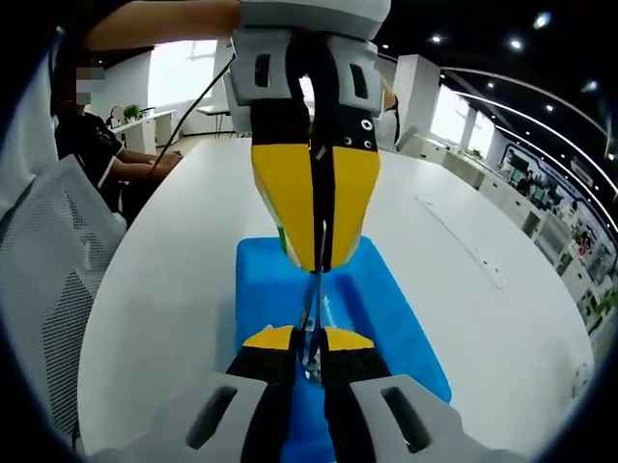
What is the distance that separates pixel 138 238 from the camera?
0.21 m

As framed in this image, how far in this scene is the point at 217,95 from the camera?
3212mm

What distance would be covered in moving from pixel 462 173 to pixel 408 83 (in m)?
2.20

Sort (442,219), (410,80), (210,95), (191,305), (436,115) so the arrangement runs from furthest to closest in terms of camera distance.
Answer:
(436,115)
(210,95)
(410,80)
(442,219)
(191,305)

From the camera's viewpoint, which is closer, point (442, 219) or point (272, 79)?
point (272, 79)

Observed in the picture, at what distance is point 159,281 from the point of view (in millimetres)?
170

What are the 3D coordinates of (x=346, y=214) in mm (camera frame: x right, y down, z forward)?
(13, -8, 75)

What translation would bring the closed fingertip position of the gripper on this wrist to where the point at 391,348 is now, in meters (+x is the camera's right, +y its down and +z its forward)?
(0.061, 0.030, 0.013)

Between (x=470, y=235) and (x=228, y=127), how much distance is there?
456.6 centimetres

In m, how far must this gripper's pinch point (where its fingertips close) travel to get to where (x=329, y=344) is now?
0.04

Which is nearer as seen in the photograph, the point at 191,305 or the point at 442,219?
the point at 191,305

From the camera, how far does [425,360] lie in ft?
0.34

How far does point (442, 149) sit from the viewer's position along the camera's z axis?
2.43 meters

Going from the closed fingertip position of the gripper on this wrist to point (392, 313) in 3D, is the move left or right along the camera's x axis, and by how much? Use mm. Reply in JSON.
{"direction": "right", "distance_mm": 61}

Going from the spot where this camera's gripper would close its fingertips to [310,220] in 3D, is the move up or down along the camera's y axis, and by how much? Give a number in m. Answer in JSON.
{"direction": "up", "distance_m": 0.067}

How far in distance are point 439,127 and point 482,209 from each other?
4770 millimetres

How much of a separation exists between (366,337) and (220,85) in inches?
187.65

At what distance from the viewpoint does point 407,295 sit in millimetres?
209

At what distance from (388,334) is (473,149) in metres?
6.24

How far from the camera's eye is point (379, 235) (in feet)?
0.96

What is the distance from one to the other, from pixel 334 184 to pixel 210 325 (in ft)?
0.51

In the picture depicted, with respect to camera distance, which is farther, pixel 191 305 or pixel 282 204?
pixel 191 305

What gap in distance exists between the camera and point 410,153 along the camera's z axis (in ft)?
10.66

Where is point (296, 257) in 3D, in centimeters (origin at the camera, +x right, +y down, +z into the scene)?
(-0.5, 0.8, 7.3)

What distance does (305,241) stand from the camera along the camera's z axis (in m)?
0.07

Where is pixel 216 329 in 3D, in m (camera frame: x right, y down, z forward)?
(-0.081, 0.080, 0.149)

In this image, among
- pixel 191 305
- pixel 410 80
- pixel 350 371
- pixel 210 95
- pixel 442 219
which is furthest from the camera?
pixel 210 95
